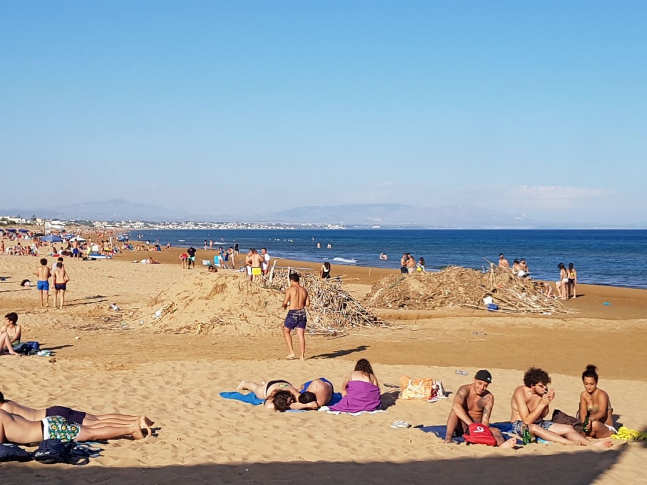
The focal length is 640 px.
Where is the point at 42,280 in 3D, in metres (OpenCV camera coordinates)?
(-8.59, 1.16, 19.53)

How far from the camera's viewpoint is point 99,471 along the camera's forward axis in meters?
5.99

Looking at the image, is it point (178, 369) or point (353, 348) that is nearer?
point (178, 369)

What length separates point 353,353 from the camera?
46.3 ft

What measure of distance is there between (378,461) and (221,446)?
5.71ft

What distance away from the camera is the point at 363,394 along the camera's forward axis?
9008mm

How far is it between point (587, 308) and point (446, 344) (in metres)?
10.1

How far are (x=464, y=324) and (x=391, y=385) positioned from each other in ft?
26.3

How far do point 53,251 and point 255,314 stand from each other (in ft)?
101

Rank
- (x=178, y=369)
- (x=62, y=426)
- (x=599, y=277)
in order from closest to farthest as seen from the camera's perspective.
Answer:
(x=62, y=426) < (x=178, y=369) < (x=599, y=277)

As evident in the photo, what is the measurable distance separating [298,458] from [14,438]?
9.46 ft

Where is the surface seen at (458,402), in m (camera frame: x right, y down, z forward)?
(1.62, 1.92, 7.70)

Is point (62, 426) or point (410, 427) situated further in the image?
point (410, 427)

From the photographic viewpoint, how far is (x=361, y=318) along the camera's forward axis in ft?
57.4

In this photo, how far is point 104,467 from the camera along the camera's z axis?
6105 millimetres

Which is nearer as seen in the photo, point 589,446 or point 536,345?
point 589,446

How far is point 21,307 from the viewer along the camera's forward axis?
2008 cm

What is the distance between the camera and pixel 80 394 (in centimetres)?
904

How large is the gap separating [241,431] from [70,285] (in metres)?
20.5

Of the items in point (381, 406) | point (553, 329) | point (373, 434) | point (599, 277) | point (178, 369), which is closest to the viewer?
point (373, 434)

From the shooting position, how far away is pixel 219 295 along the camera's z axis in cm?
1667

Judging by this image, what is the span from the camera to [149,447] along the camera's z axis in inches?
269

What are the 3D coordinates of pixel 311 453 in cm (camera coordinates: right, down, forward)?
(-13, 231, 702)
